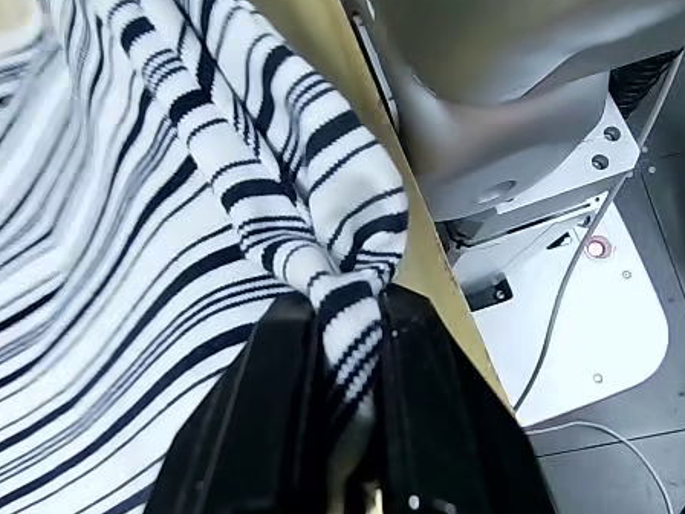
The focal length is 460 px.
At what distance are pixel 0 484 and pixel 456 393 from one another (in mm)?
161

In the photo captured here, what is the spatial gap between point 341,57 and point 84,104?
0.096 m

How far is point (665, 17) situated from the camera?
4.00 inches

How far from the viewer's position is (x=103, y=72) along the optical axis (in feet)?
0.512

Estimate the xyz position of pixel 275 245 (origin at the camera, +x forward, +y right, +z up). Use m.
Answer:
(0.097, -0.014, 0.002)

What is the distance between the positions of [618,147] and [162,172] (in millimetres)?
263

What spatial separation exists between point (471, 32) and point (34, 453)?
0.180 metres

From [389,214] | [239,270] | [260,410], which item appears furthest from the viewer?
[239,270]

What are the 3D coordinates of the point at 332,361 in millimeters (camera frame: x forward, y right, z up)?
(70, -1, -16)

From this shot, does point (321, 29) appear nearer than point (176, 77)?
No

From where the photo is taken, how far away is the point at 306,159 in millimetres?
99

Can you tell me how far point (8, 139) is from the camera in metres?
0.180

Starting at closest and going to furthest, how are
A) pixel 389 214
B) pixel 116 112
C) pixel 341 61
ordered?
1. pixel 389 214
2. pixel 116 112
3. pixel 341 61

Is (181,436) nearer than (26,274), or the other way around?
(181,436)

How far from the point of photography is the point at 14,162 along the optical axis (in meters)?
0.177

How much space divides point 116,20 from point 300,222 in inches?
3.39

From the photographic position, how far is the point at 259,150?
0.351ft

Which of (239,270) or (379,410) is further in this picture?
(239,270)

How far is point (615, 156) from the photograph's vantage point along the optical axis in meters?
0.277

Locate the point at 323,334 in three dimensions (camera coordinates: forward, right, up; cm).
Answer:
(7.2, -0.3, -1.2)

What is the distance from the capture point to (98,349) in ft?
0.497

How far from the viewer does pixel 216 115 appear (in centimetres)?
11.3

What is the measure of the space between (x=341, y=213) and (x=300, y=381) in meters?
0.039
